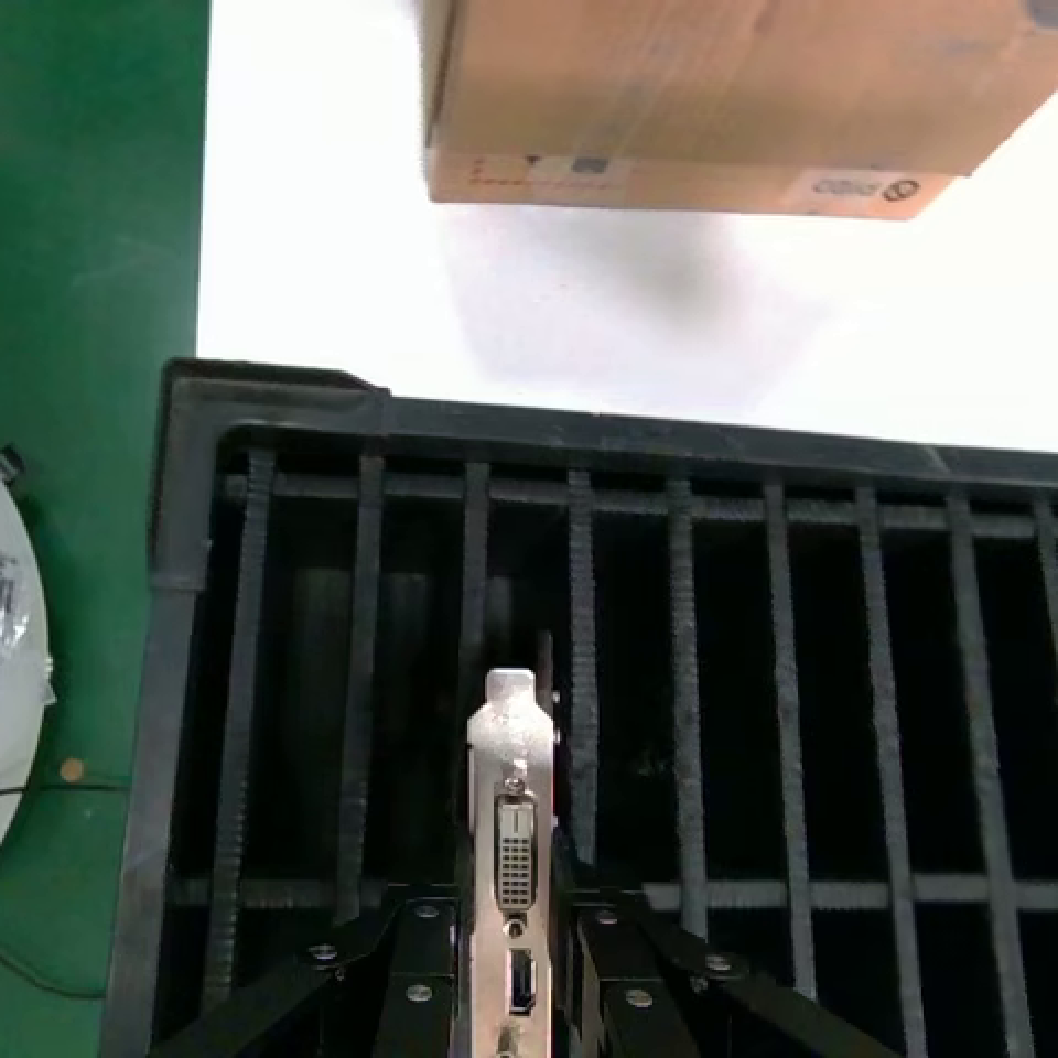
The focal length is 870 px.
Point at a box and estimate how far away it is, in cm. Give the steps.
Pixel: (843, 109)
Edges: (428, 109), (1034, 109)
Size in pixels = 1034 − 428 = 606 px
True size ≈ 30.9 cm
Depth = focal length × true size / size in pixels = 870 × 30.9 / 606 = 44.4 cm
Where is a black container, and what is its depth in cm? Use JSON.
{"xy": [858, 662], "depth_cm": 33.9}
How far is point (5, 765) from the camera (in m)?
0.856
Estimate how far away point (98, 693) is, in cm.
102.8
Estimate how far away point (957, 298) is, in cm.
52.9
